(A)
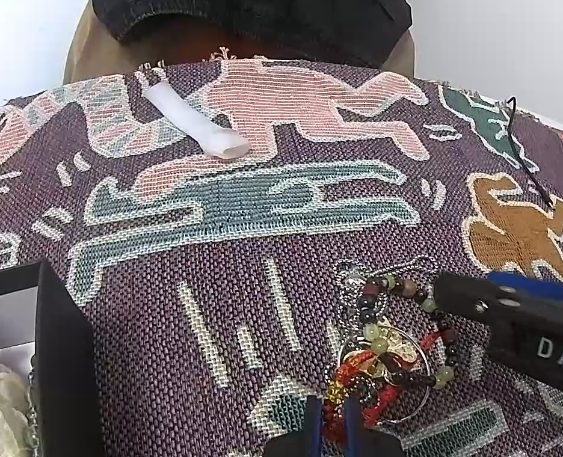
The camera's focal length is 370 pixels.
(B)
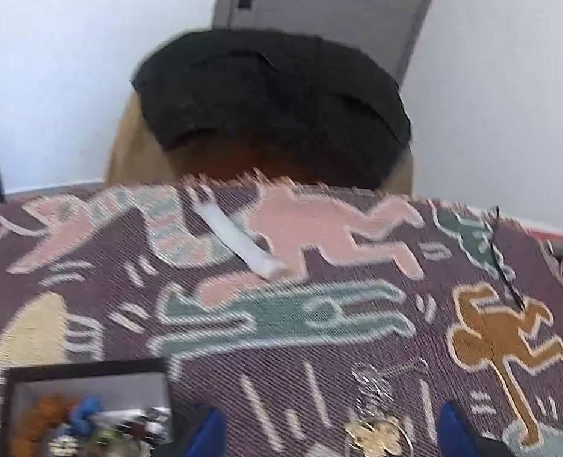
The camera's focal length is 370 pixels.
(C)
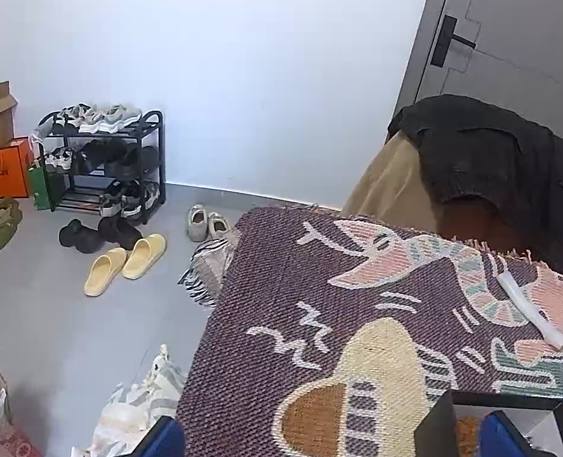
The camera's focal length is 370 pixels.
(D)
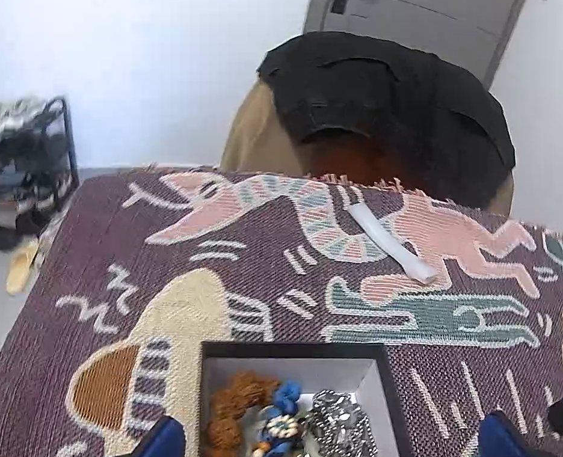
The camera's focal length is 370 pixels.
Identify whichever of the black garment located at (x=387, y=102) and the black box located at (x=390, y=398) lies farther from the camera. The black garment
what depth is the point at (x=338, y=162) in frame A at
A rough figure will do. 271 mm
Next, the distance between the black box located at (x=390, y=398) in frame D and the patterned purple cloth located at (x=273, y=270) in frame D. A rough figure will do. 167 mm
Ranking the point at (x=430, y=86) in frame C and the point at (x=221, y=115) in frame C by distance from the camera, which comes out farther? The point at (x=221, y=115) in frame C
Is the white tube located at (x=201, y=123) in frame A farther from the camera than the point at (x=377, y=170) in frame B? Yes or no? No
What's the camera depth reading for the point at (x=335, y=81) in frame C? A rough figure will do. 1497 mm
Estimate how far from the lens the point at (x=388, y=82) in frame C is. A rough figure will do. 1458 mm
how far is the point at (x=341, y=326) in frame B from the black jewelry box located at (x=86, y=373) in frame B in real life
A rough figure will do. 203 mm
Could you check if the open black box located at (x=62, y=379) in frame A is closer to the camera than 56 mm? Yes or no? No
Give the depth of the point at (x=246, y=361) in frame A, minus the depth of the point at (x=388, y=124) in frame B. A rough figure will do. -435 mm
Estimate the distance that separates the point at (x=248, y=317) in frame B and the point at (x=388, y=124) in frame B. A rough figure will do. 447 mm
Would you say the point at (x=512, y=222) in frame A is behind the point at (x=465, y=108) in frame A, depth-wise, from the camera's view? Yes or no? No
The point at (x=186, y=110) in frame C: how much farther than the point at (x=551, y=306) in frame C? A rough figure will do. 1296 mm
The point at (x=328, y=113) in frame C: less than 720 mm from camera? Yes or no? No
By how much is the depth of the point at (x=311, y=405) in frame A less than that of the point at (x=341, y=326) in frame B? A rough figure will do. 189 mm
